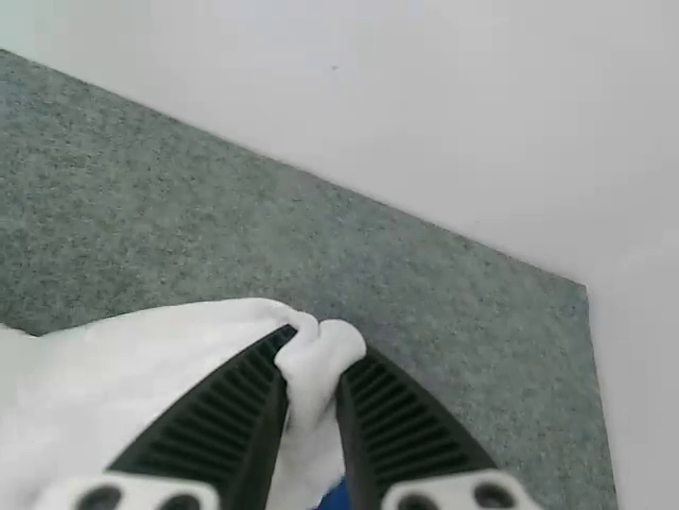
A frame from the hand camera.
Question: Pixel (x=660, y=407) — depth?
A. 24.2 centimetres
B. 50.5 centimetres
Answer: B

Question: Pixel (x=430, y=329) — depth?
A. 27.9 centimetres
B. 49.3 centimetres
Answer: B

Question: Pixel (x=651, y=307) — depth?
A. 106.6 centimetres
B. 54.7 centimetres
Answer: B

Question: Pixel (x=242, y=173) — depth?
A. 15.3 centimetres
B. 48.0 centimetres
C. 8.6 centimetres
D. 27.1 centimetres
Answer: B

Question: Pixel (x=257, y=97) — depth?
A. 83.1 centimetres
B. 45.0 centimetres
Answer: B

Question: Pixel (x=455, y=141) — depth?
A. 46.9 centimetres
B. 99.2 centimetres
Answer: A

